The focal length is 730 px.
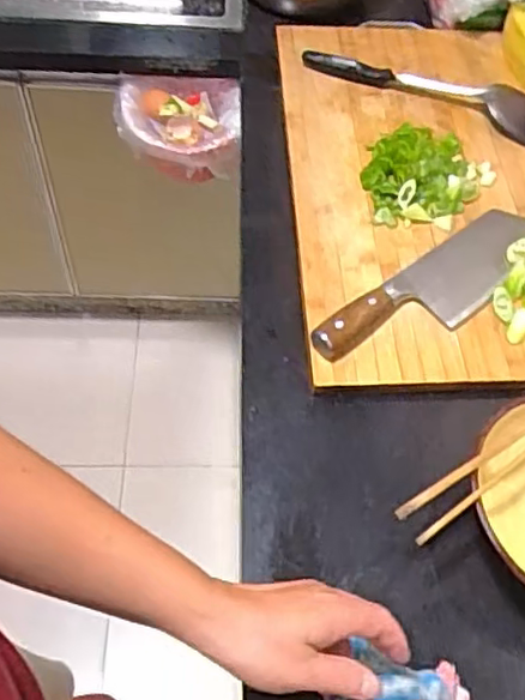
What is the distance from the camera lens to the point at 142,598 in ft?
1.465

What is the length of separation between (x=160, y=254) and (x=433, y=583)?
0.910m

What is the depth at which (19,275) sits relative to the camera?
1414 mm

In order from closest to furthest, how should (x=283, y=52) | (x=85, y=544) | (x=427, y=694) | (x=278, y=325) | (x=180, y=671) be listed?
1. (x=85, y=544)
2. (x=427, y=694)
3. (x=278, y=325)
4. (x=283, y=52)
5. (x=180, y=671)

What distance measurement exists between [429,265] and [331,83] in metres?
0.293

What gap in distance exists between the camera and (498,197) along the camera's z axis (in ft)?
2.612

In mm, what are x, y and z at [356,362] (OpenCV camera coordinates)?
(88, 10, 687)

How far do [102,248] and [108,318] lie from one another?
0.184m

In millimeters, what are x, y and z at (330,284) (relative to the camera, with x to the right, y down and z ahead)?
(69, -67, 733)

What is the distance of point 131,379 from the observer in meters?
1.486

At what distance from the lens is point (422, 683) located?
52.6 centimetres

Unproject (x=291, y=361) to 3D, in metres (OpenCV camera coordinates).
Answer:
(0.028, 0.009, 0.704)

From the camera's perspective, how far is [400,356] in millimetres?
693

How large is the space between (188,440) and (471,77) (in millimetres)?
841

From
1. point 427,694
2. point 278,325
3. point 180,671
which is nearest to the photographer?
point 427,694

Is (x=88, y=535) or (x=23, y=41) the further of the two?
(x=23, y=41)

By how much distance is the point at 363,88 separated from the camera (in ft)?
2.882

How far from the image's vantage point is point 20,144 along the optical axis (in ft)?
4.181

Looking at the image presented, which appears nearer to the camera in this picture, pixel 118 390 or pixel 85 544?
pixel 85 544

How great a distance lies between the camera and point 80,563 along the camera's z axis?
0.437 m

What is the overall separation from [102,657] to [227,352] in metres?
0.559

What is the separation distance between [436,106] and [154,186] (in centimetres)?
58.8

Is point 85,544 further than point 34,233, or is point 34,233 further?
point 34,233
